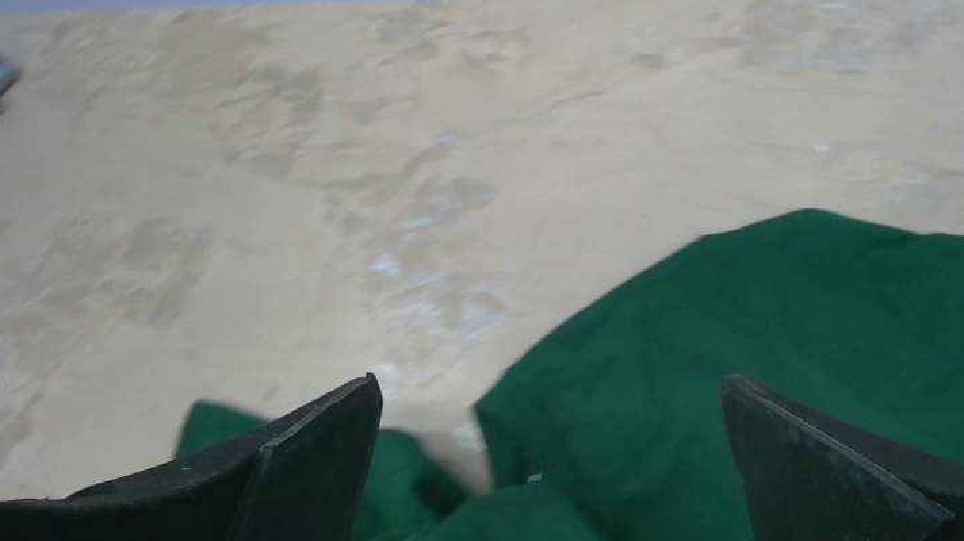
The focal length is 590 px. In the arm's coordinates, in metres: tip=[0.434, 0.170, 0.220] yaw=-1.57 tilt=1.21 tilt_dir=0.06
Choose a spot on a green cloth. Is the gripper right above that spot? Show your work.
Green cloth: at (937, 336)
Spot straight below the gripper: (611, 466)
Error right in the image ~ 0.181 m
Error up in the image ~ 0.062 m
Image right, in the arm's axes = (cos(yaw), sin(yaw)) = (cos(-1.57), sin(-1.57)) = (0.001, -1.000)
Image up, in the arm's axes = (-sin(yaw), cos(yaw)) = (1.000, 0.001)
Move = error right * image right + error up * image up = 0.181 * (0.001, -1.000) + 0.062 * (1.000, 0.001) = (0.062, -0.181) m
Target = tip + move = (0.434, 0.170) + (0.062, -0.181) = (0.496, -0.011) m
Length of the move = sqrt(0.062**2 + (-0.181)**2) = 0.191 m
Lined up (within 0.02 m)? 0.191 >= 0.02, so no
